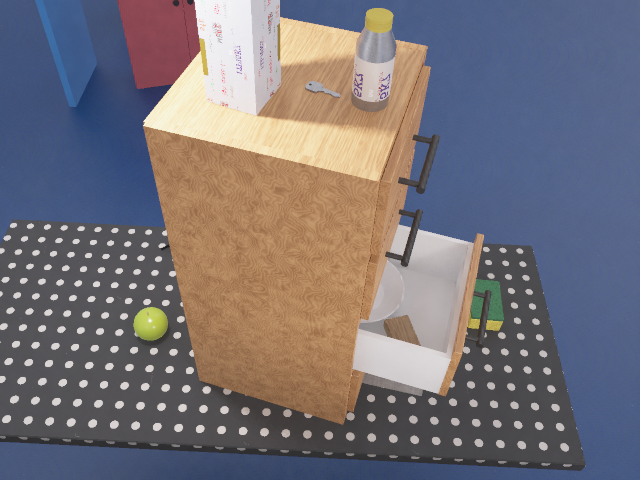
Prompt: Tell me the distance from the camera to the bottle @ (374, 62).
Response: The bottle @ (374, 62) sits about 0.705 meters away.

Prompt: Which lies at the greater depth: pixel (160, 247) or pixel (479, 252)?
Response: Probably pixel (160, 247).

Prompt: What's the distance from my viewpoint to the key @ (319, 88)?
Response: The camera is 0.779 meters from the key @ (319, 88).

